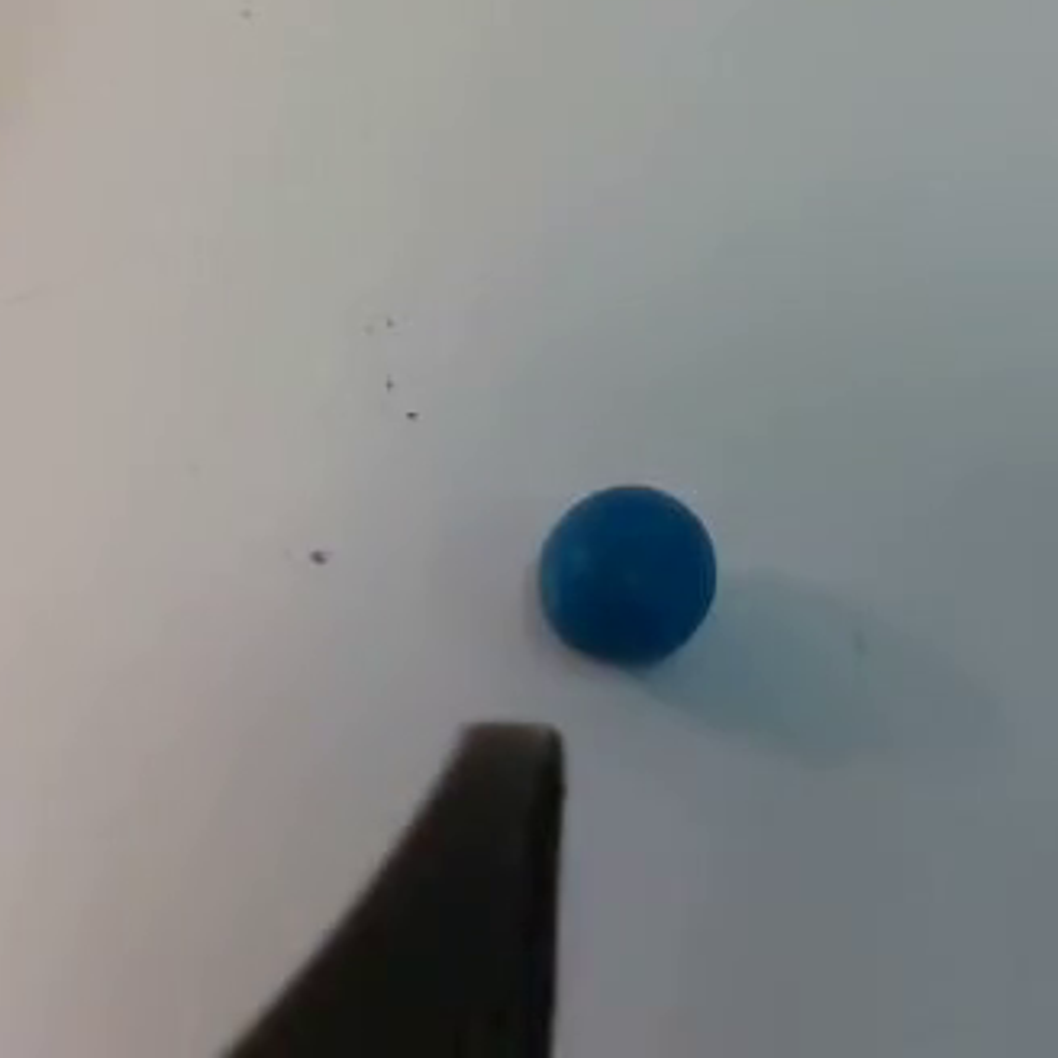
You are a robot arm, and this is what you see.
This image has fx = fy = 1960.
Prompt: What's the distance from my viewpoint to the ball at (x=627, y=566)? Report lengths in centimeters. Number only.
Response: 46.1

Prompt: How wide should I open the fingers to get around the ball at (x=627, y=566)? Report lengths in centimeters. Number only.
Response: 4.2

